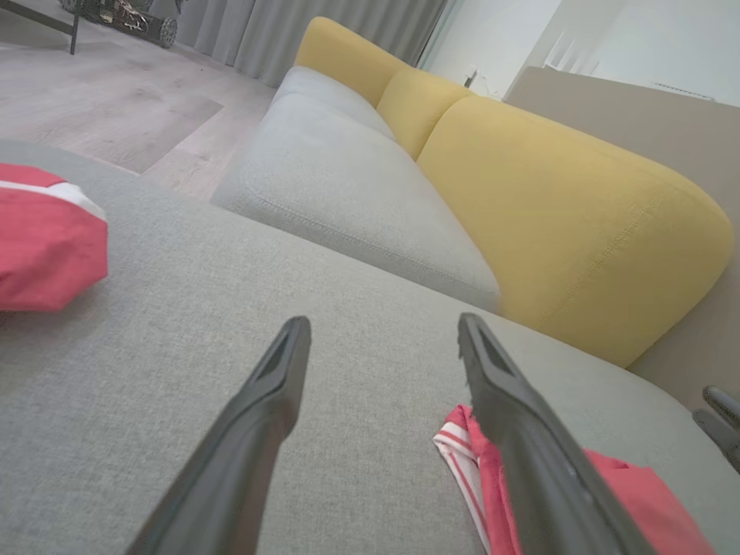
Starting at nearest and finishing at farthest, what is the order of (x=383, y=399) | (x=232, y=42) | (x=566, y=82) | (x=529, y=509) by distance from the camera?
1. (x=529, y=509)
2. (x=383, y=399)
3. (x=566, y=82)
4. (x=232, y=42)

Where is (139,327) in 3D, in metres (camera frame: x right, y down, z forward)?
(-0.138, 0.030, 0.226)

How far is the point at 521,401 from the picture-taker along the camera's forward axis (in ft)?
0.24

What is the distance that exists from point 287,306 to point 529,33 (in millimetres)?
2014

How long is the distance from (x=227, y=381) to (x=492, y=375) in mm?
184

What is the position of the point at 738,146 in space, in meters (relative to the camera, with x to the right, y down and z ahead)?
(0.796, -0.285, 0.767)

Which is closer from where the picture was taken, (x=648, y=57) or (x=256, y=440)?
(x=256, y=440)

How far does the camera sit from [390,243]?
0.64 meters

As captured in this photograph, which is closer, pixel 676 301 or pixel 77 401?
pixel 77 401

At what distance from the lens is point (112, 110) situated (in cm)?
140.0

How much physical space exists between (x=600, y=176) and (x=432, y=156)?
82.8cm

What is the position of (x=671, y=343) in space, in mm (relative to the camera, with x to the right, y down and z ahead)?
(639, 139, 756)

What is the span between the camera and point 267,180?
2.005 feet

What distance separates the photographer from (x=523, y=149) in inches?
37.24

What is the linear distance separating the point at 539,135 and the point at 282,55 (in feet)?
9.82

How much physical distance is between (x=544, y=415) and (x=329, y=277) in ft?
1.04

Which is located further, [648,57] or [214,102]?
[214,102]

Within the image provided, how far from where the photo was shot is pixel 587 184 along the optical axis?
2.349 feet

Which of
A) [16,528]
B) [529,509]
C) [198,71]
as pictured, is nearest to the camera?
[529,509]

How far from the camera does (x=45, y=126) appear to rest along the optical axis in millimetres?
1096

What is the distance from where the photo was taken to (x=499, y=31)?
2.04 m

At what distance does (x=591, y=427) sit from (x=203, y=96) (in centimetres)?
237.2

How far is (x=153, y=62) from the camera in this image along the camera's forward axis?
87.18 inches
